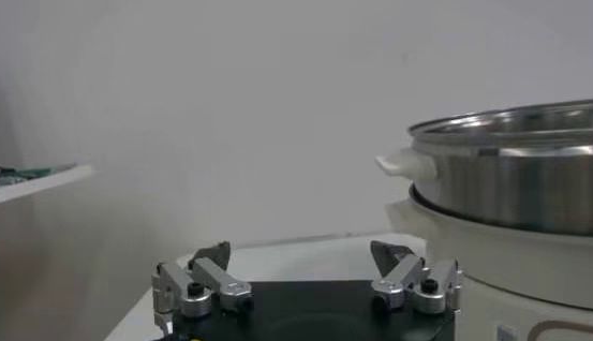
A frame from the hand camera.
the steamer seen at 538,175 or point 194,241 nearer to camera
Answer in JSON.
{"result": "steamer seen at 538,175"}
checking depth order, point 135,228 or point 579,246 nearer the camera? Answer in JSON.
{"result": "point 579,246"}
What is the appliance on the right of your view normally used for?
Cooking or steaming food
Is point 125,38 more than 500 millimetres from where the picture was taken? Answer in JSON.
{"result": true}
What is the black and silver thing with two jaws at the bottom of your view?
It is my own gripper.
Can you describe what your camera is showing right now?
My gripper is in front of a white surface against a plain pale wall, with a white and metal cooking appliance on the right and part of a white shelf on the left.
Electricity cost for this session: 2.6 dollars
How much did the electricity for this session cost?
The electricity for this session cost 2.6 dollars.
